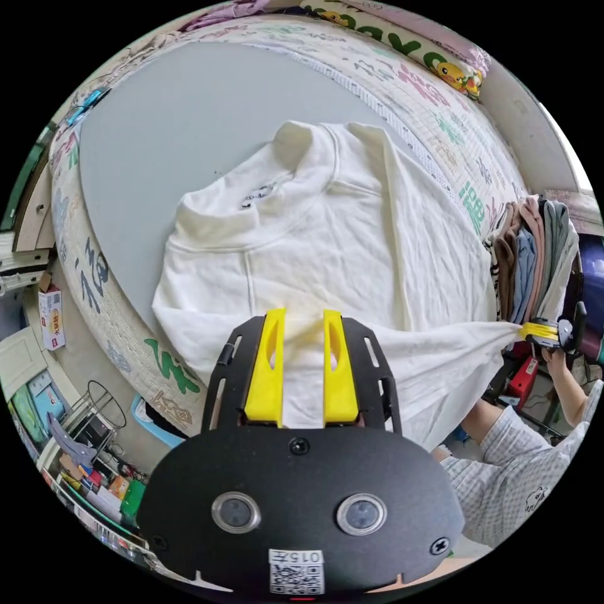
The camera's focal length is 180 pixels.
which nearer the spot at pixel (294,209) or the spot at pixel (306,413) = The spot at pixel (294,209).
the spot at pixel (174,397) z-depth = 194 millimeters.
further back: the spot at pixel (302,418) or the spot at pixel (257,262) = The spot at pixel (302,418).
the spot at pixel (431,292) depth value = 199 millimeters.
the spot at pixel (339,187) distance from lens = 166 millimeters.
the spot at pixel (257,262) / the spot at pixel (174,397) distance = 229 millimeters.
